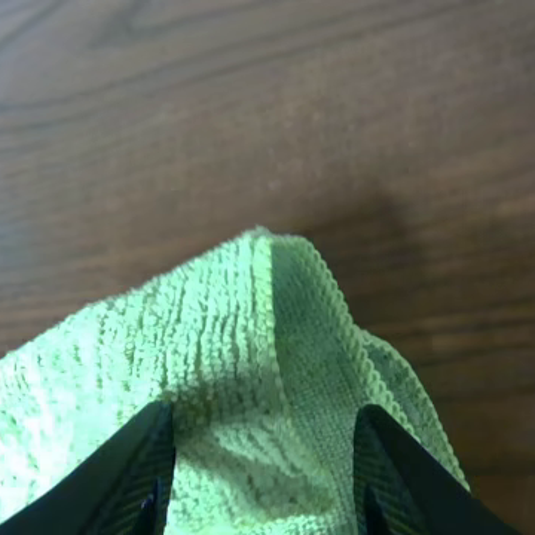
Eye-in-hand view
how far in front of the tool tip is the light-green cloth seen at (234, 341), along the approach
About 1.2 centimeters

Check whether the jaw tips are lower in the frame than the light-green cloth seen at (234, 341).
Yes

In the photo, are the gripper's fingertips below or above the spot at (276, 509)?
Above

